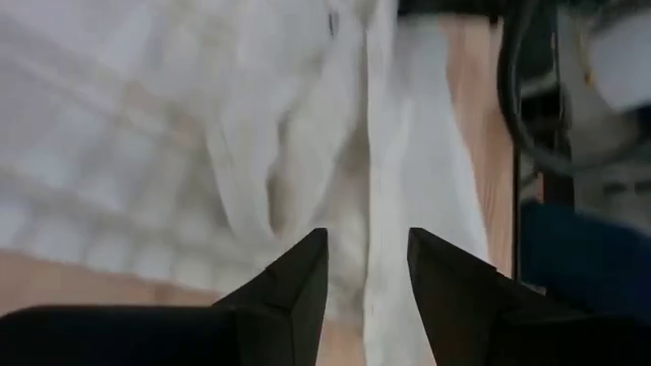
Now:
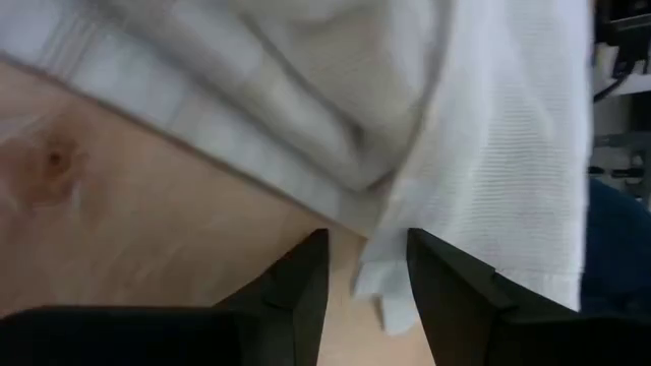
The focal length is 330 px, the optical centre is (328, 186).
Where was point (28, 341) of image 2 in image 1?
on the gripper
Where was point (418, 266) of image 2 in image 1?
on the gripper
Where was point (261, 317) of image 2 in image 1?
on the gripper
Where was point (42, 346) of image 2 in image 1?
on the gripper
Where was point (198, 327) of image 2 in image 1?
on the gripper
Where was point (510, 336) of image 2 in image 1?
on the gripper
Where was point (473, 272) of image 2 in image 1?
on the gripper
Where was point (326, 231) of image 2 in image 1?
on the gripper
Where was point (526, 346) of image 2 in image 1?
on the gripper
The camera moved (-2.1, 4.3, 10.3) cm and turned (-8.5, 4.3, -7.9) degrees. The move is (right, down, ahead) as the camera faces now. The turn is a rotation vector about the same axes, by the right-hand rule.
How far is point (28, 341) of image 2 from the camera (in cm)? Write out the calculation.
Match in image 1: it moves with the camera, so can't triangulate
Estimated depth ≈ 3.6 cm
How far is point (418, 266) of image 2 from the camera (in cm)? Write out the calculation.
Match in image 1: it moves with the camera, so can't triangulate
Estimated depth ≈ 8.8 cm
